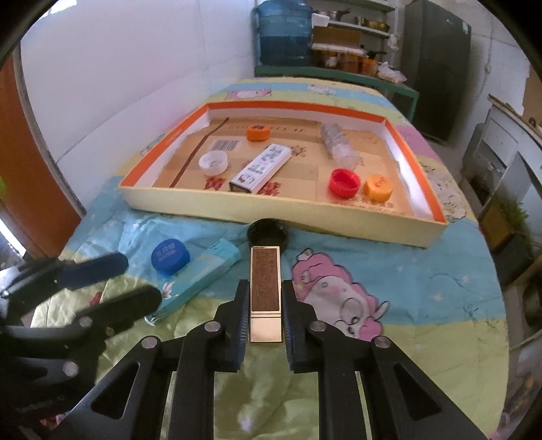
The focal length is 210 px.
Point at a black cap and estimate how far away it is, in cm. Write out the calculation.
Position in the image: (268, 234)
Edges: (247, 229), (288, 239)
Apparent span = √((288 − 247)² + (239 − 229)²) = 42 px
Real span ≈ 3.0 cm
Depth = focal length × real span / apparent span = 210 × 3.0 / 42 = 15.0 cm
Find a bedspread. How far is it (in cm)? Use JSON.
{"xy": [390, 271], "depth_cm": 13.7}
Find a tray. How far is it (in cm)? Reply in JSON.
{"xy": [271, 212], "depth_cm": 15.1}
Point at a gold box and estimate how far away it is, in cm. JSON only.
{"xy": [265, 283], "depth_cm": 11.5}
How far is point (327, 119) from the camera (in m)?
0.28
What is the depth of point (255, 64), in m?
0.76
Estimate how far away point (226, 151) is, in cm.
23.2
